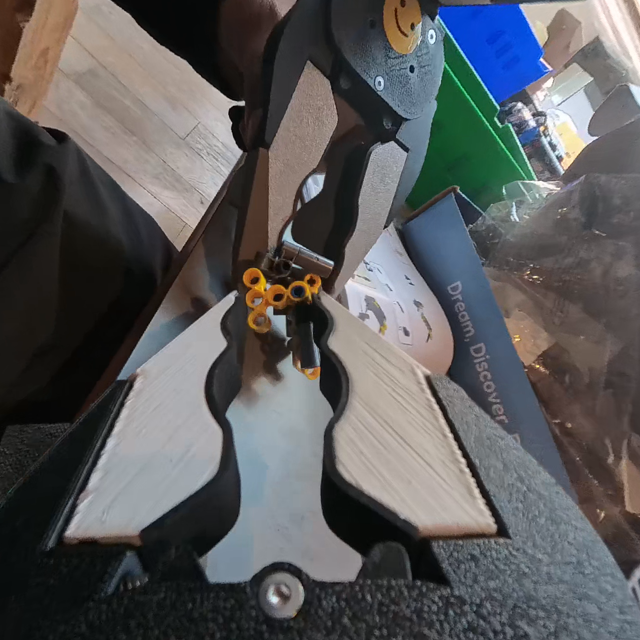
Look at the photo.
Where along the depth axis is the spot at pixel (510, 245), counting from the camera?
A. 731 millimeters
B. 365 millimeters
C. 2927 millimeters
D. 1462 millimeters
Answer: B.
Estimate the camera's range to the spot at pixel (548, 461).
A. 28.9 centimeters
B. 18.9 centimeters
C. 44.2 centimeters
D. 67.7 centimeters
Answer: A.
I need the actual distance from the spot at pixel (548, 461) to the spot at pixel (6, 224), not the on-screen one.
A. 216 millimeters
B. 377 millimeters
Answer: B.
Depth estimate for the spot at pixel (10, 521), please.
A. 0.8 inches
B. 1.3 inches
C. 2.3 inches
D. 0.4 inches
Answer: C.
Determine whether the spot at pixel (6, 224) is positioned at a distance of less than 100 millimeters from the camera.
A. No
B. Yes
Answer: A.
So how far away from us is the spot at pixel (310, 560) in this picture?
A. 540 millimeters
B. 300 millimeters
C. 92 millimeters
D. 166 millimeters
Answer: D.
